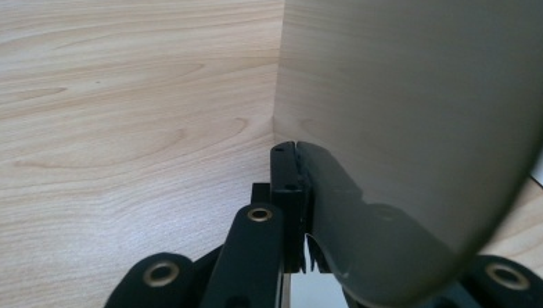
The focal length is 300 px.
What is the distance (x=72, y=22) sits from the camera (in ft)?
0.81

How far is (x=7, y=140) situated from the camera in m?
0.18

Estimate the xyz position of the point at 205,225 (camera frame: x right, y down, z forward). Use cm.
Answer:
(-3.6, 3.9, 16.6)

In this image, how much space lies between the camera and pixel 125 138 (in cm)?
19.2

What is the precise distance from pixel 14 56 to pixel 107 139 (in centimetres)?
11.3

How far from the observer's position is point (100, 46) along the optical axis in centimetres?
23.6

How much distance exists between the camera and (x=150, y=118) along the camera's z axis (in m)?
0.20

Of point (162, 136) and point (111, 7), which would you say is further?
point (111, 7)

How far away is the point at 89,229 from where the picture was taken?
0.522 ft

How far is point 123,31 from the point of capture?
0.25 m

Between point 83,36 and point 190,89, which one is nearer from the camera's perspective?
point 190,89

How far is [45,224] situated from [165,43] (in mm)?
157

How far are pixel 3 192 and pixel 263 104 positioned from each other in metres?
0.16

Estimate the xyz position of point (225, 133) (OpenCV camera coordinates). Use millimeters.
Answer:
(-31, -13, 200)

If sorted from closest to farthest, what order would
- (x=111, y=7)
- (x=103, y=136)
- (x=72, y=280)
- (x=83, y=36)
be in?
1. (x=72, y=280)
2. (x=103, y=136)
3. (x=83, y=36)
4. (x=111, y=7)

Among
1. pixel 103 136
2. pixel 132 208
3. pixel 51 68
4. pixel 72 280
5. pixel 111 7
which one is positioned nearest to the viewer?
pixel 72 280

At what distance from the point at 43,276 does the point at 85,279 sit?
0.02m

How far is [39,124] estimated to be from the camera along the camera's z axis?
191mm

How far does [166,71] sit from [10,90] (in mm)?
104

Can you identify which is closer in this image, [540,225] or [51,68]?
[540,225]

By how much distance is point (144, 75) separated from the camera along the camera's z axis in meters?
0.22

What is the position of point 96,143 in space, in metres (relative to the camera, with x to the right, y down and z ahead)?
(-0.110, -0.007, 0.188)

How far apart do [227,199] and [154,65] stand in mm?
126
